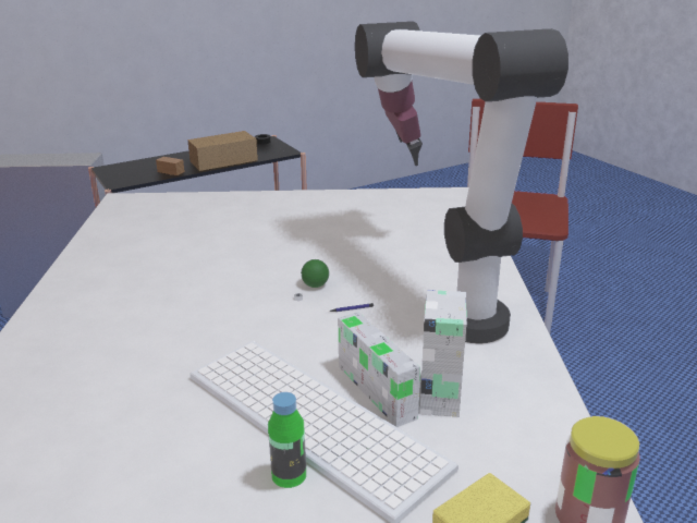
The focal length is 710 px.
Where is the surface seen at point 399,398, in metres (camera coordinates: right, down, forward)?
(0.072, 0.195, 1.005)

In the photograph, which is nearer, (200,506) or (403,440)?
(200,506)

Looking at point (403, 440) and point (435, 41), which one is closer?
point (403, 440)

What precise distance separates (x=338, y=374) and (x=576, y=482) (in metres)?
0.438

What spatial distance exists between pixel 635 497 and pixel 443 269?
3.733 ft

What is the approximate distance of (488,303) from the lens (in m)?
1.213

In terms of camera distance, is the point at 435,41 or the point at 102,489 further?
the point at 435,41

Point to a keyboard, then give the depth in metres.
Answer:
[331,430], 0.997 metres

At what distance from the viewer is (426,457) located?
0.949 metres

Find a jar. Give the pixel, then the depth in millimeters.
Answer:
(597,472), 792 millimeters

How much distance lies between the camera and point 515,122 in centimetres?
101.2

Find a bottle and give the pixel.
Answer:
[286, 442]

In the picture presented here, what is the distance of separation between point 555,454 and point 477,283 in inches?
12.69

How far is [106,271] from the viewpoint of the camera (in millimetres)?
1470

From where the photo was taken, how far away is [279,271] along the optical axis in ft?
4.799

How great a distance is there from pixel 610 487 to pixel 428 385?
301 millimetres

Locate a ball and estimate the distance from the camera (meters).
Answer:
(315, 272), 1.366 meters

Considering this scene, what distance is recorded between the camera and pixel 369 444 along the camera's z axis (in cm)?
97.3

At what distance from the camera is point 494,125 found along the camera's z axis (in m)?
1.025

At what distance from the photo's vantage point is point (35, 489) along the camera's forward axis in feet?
3.032

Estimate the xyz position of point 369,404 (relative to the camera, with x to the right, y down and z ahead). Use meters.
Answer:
(0.032, 0.218, 1.075)
